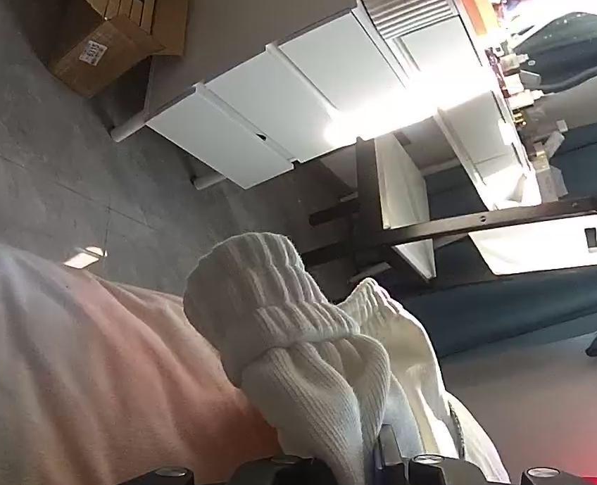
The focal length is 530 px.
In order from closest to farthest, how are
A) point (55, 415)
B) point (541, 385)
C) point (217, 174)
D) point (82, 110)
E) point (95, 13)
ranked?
point (55, 415) < point (95, 13) < point (82, 110) < point (217, 174) < point (541, 385)

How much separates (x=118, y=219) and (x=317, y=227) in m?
0.847

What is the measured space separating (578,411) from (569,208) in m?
0.880

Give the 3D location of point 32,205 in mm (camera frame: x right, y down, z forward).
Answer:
(-499, -82, 893)

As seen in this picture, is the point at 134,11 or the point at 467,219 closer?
the point at 134,11

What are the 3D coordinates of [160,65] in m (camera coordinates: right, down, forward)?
(-0.322, -0.410, 1.133)

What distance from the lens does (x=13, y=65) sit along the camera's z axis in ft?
3.054

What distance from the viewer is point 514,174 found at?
1.313m

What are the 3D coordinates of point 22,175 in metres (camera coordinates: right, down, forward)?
(-0.521, -0.139, 0.891)

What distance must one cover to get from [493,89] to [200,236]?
76.9 centimetres

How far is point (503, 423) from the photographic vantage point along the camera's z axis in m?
1.652

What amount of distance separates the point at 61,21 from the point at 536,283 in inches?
64.50

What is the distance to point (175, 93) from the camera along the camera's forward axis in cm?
104.9

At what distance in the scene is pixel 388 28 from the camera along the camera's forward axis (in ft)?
2.917

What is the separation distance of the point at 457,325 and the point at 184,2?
1351mm

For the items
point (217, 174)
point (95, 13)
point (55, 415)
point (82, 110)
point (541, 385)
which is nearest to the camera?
point (55, 415)

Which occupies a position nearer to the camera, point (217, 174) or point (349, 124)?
point (349, 124)

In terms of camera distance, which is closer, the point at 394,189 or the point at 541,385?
the point at 394,189

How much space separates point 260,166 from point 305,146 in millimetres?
133

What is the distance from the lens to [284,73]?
0.988 m

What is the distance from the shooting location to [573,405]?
155.5 centimetres

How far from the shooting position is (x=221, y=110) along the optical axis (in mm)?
1075

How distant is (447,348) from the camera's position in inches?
69.23
